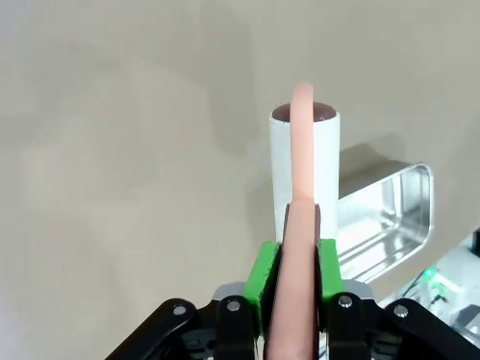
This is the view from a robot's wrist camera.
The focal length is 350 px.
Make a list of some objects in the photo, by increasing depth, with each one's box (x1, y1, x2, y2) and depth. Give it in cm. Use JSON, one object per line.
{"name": "white cylindrical cup", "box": [269, 102, 340, 242], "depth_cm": 20.5}
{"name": "silver metal tray", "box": [337, 161, 434, 282], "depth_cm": 47.7}

